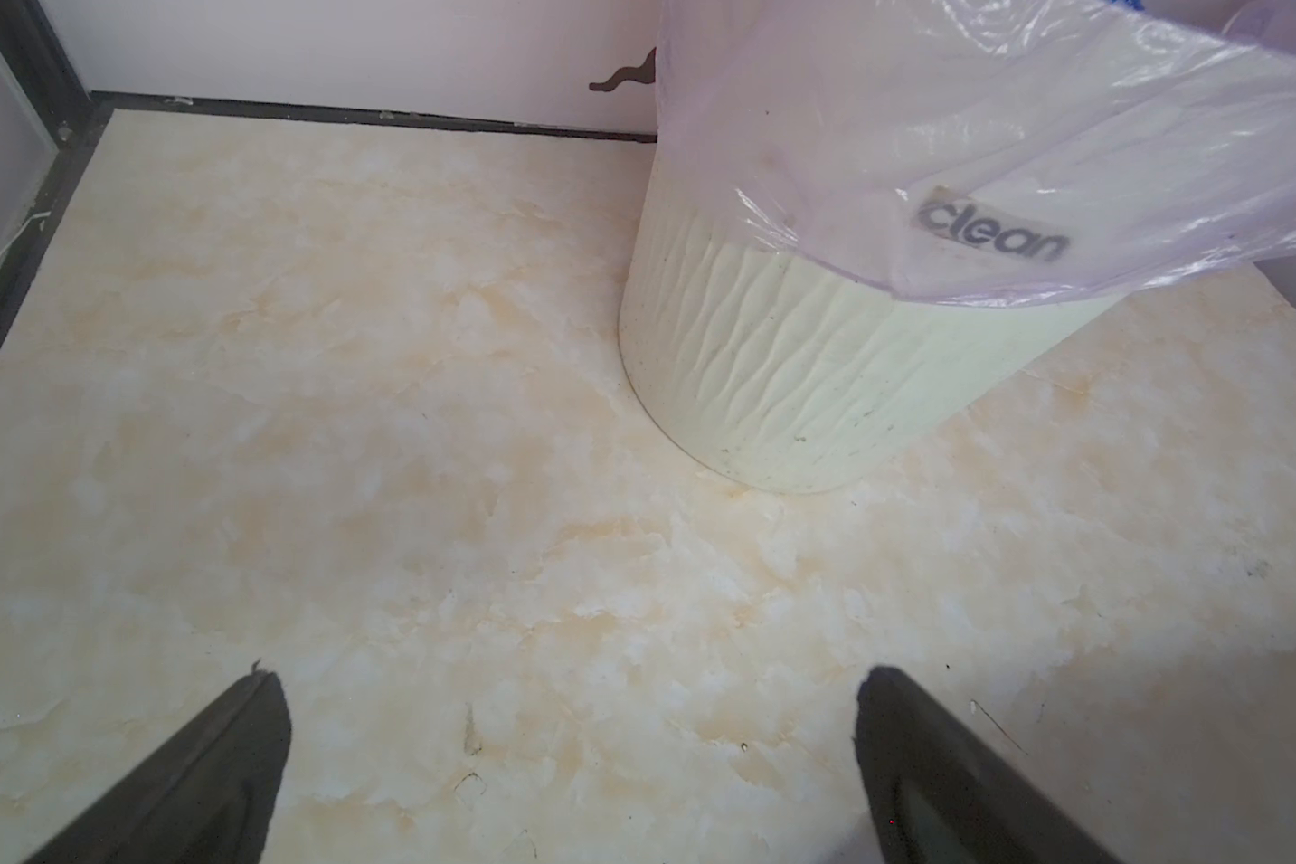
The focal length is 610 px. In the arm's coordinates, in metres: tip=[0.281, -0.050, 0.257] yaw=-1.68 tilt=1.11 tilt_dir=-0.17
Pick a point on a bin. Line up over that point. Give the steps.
Bin: at (797, 382)
Where the gripper would land: (498, 802)
Offset right in the picture ≈ 0.136 m
Offset up in the picture ≈ 0.157 m
Picture right, in the arm's axes = (cos(yaw), sin(yaw)) = (cos(-1.68), sin(-1.68)) = (-0.109, -0.994)
Picture up, in the arm's axes = (-sin(yaw), cos(yaw)) = (0.994, -0.109)
Move = offset right · picture right + offset up · picture up = 0.136 · (-0.109, -0.994) + 0.157 · (0.994, -0.109) = (0.141, -0.152) m
New position = tip + move = (0.281, -0.050) + (0.141, -0.152) = (0.422, -0.202) m
Distance to move = √(0.141² + (-0.152)²) = 0.207 m
Lined up before moving (within 0.02 m)? 0.207 ≥ 0.02, so no
